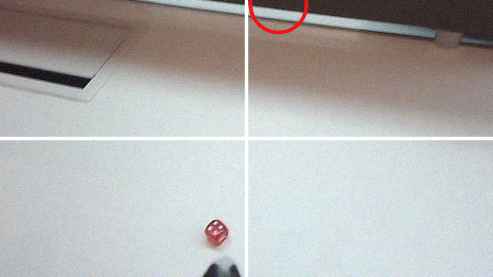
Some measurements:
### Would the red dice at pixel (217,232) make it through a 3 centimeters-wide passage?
yes

